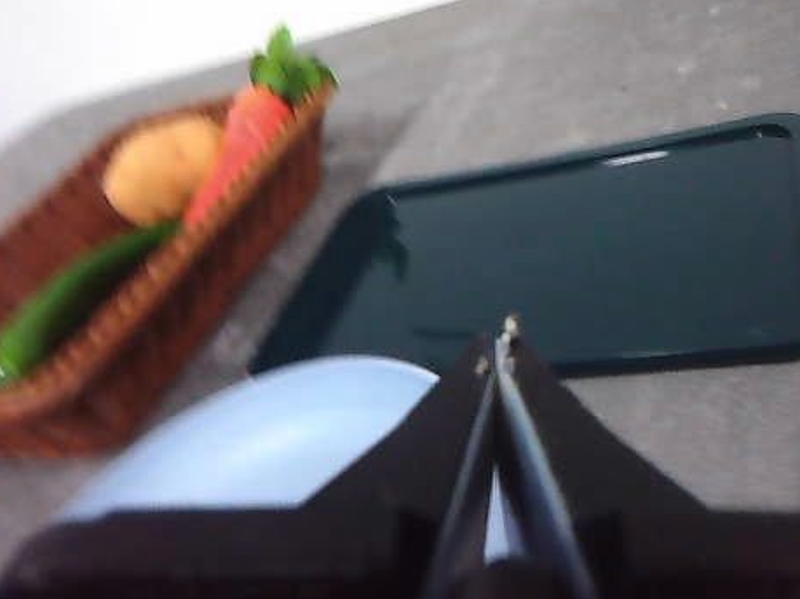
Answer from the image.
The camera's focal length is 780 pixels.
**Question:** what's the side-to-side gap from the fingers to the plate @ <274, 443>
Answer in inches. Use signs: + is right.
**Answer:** -3.7

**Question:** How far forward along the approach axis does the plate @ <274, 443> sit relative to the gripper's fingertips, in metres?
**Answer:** 0.166

